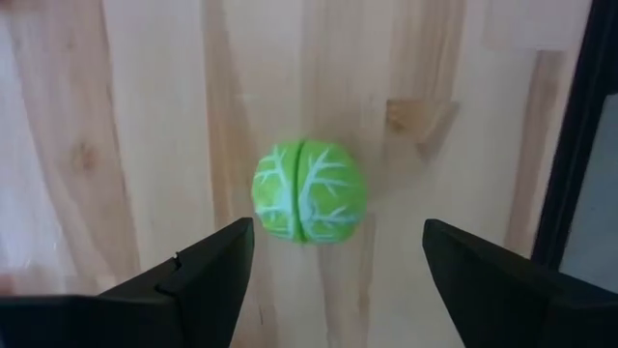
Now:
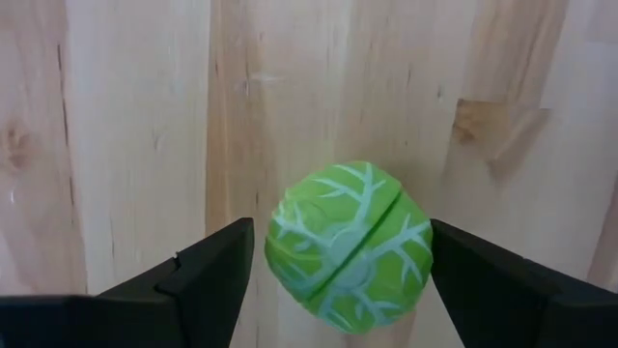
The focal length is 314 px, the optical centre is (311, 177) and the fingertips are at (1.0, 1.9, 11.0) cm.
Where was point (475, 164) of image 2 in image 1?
[406, 147]
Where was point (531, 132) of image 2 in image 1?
[447, 120]
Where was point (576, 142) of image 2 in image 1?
[484, 125]
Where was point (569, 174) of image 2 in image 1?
[482, 150]
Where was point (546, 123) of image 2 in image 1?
[457, 112]
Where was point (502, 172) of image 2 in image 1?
[428, 152]
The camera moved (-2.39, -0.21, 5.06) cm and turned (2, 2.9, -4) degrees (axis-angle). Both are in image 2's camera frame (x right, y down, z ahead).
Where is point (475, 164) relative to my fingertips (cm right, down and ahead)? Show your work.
In image 1: (406, 147)
Lens distortion: small
Corrected for the turn = (406, 147) rotated by (-2, -2.9, 4) degrees = (390, 164)
Shift in x = 390 - 475 = -85 px
Pixels from centre = 390 - 311 = 79 px
Depth = (focal length · move right - pixels from centre · move ahead) / shift = (314 · (-2.39) - 79 · 5.06) / (-85) = (-750.46 - 399.74) / (-85) = -1150.2 / (-85) = 13.5 cm
Right of the camera = (x - centre x) · depth / focal length = (475 - 311) · 13.5 / 314 = 7.1 cm
Down from the camera = (y - centre y) · depth / focal length = (164 - 177) · 13.5 / 314 = -0.6 cm
Offset = (right, down, depth) - fingertips = (7.1, -0.6, 13.5) - (1.0, 1.9, 11.0) = (6.1, -2.5, 2.5) cm
Between the fingers? no
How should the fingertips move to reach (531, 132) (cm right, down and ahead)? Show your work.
In image 1: (447, 120)
Lens distortion: small
Corrected for the turn = (447, 120) rotated by (-2, -2.9, 4) degrees = (431, 141)
Shift in x = 431 - 531 = -100 px
Pixels from centre = 431 - 311 = 120 px
Depth = (focal length · move right - pixels from centre · move ahead) / shift = (314 · (-2.39) - 120 · 5.06) / (-100) = (-750.46 - 607.2) / (-100) = -1357.66 / (-100) = 13.6 cm
Right of the camera = (x - centre x) · depth / focal length = (531 - 311) · 13.6 / 314 = 9.5 cm
Down from the camera = (y - centre y) · depth / focal length = (132 - 177) · 13.6 / 314 = -1.9 cm
Offset = (right, down, depth) - fingertips = (9.5, -1.9, 13.6) - (1.0, 1.9, 11.0) = (8.5, -3.8, 2.6) cm
Between the fingers? no
